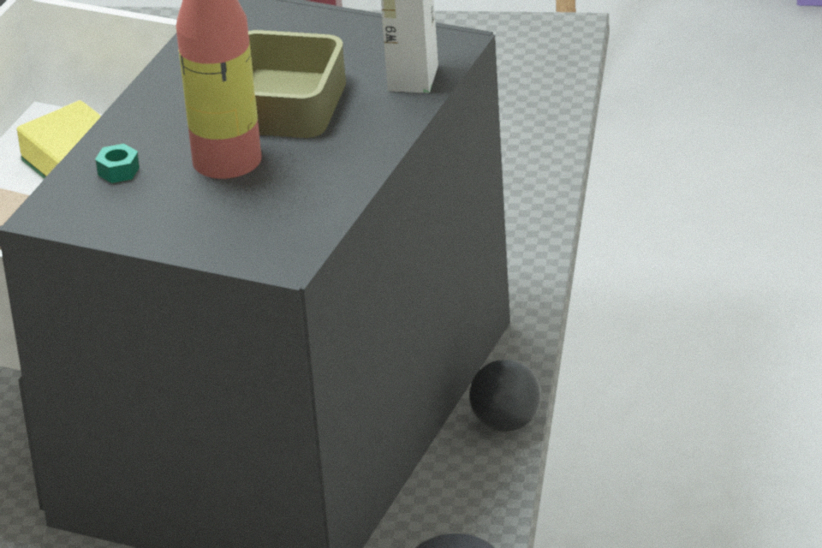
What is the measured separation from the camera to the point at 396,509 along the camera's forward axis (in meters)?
2.818

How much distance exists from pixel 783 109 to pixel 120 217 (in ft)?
6.436

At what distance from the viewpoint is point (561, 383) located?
3.950 m

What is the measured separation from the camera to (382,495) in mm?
2798

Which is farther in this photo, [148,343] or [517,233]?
[517,233]

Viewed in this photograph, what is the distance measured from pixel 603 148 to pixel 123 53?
1.469 metres

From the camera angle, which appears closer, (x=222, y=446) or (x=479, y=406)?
(x=222, y=446)

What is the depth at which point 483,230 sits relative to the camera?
2918 mm

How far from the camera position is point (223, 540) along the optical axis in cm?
274.6

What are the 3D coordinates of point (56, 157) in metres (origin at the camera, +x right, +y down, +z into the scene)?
(-0.333, -0.110, 2.946)

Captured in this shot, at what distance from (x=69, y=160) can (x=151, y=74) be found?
0.150m

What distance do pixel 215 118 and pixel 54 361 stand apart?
25.7cm

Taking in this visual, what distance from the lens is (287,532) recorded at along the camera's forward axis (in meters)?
2.707

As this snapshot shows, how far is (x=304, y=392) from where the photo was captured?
102.54 inches

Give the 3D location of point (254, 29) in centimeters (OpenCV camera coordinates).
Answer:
(-14.4, -22.5, 288.5)

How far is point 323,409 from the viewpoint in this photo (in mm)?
2630

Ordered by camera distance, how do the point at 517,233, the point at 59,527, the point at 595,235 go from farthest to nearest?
the point at 595,235 > the point at 517,233 > the point at 59,527
